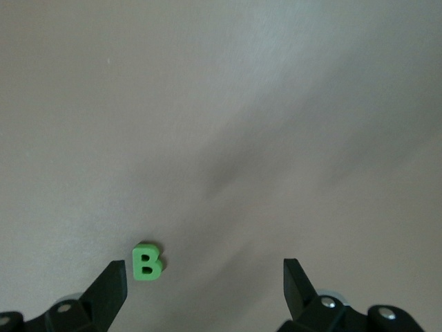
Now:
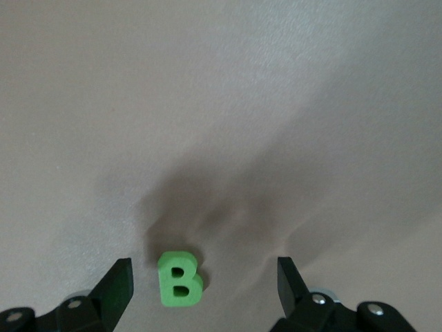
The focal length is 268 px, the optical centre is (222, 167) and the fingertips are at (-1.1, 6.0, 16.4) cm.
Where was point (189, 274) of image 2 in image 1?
[152, 259]
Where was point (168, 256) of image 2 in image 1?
[140, 247]
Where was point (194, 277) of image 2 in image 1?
[156, 261]
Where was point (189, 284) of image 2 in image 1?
[152, 266]
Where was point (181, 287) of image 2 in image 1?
[147, 267]
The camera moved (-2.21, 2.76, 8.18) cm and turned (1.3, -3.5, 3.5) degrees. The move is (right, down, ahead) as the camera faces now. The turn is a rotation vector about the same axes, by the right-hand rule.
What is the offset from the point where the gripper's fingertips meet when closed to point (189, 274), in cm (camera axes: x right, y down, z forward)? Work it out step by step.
Same point in image 1: (152, 259)
Lens distortion: small
Without the rotation = (152, 259) rotated by (-1.3, 3.5, -3.5) degrees = (175, 268)
Parallax in x = 175 - 189 = -14 px
Pixels from centre = 175 - 222 = -47 px
Depth = (focal length * move right - pixels from centre * move ahead) / parallax = (268 * (-2.21) - (-47) * 8.18) / (-14) = (-592.28 - (-384.46)) / (-14) = -207.82 / (-14) = 14.8 cm
Right of the camera = (x - centre x) * depth / focal length = (189 - 222) * 14.8 / 268 = -1.8 cm
Down from the camera = (y - centre y) * depth / focal length = (274 - 167) * 14.8 / 268 = 5.9 cm
From the fingertips = (right, down, depth) - fingertips = (-1.8, 5.9, 14.8) - (-1.1, 6.0, 16.4) = (-0.7, -0.1, -1.6) cm
Between the fingers? yes
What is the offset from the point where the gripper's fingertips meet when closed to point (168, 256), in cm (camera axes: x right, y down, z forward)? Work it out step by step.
Same point in image 1: (140, 247)
Lens distortion: small
Without the rotation = (140, 247) rotated by (-1.3, 3.5, -3.5) degrees = (162, 257)
Parallax in x = 162 - 168 = -6 px, too small to triangulate
Estimated depth ~ 14.9 cm
Right of the camera = (x - centre x) * depth / focal length = (168 - 222) * 14.9 / 268 = -3.0 cm
Down from the camera = (y - centre y) * depth / focal length = (256 - 167) * 14.9 / 268 = 4.9 cm
From the fingertips = (right, down, depth) - fingertips = (-3.0, 4.9, 14.9) - (-1.1, 6.0, 16.4) = (-1.9, -1.1, -1.5) cm
Between the fingers? maybe
